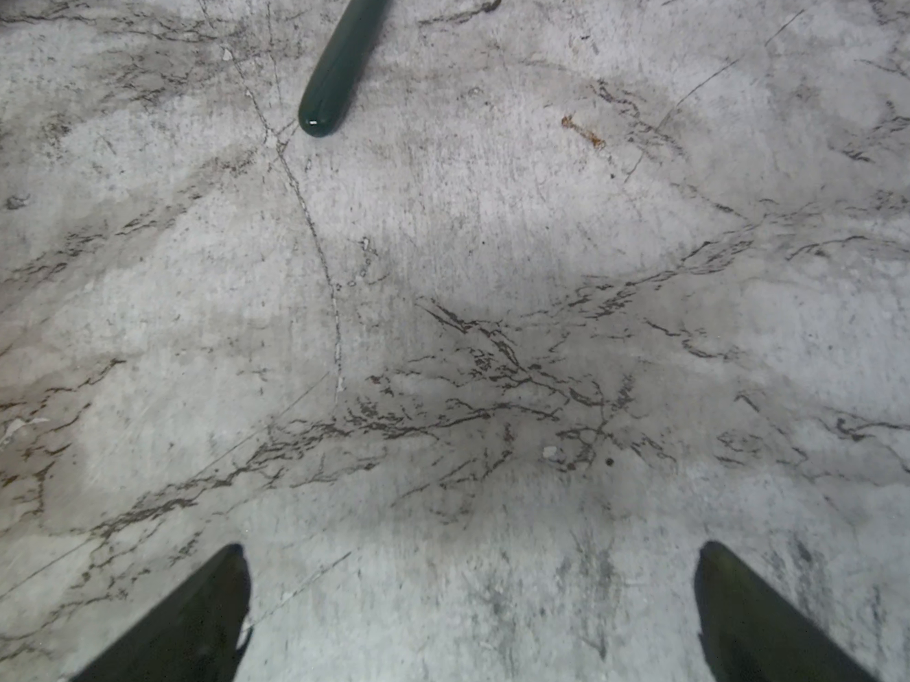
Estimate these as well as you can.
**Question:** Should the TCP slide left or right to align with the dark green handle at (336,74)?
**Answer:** left

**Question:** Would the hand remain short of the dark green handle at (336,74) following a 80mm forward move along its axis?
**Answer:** yes

